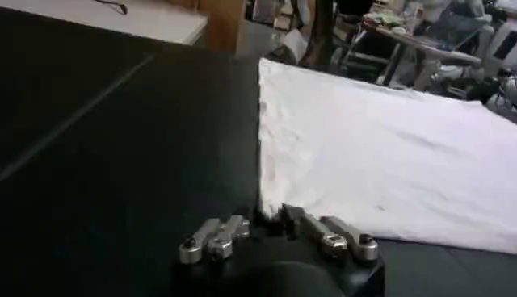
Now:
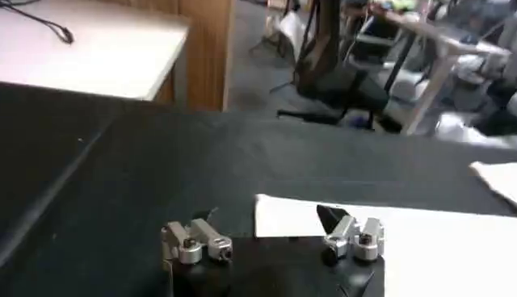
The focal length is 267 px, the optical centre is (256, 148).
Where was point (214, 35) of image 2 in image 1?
[227, 23]
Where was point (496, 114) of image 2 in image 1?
hidden
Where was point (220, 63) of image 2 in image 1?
[230, 46]
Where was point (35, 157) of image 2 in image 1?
[117, 55]
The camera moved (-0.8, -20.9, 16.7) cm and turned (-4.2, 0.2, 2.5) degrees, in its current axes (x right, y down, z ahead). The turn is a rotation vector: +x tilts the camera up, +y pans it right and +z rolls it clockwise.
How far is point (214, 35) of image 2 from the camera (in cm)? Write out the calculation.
Same point in image 1: (227, 23)
Lens distortion: small
With the camera's turn undone = (227, 23) rotated by (4.2, -0.2, -2.5) degrees = (219, 0)
Disparity in y = 0 − 35 = -35 px
Pixels from centre = 0 − 148 = -148 px
Depth = (focal length × move down − pixels from centre × move ahead) ÷ disparity = (267 × (-20.9) − (-148) × 16.7) ÷ (-35) = (-5580.3 − (-2471.6)) ÷ (-35) = -3108.7 ÷ (-35) = 88.8 cm
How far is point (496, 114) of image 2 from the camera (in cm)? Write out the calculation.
Same point in image 1: hidden, so can't triangulate
Depth by eye ≈ 195.9 cm
